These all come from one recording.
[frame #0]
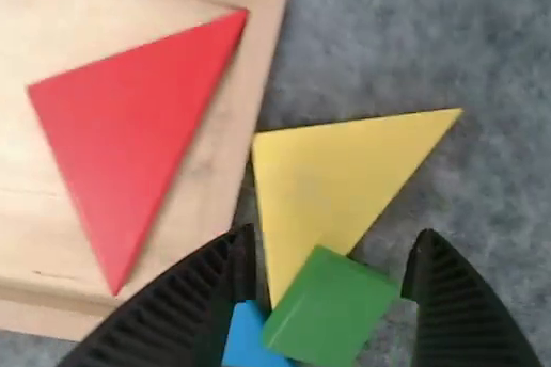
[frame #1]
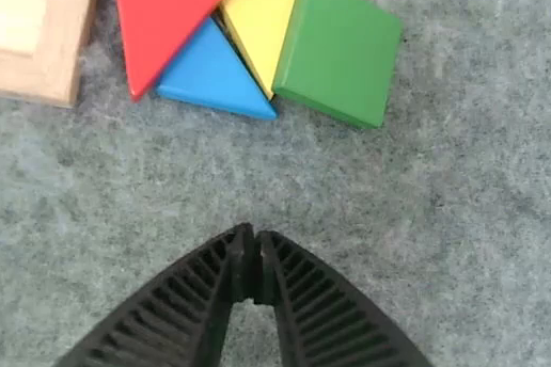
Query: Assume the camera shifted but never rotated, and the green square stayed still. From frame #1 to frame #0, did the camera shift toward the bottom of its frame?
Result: no
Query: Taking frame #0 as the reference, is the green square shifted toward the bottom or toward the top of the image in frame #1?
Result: toward the top
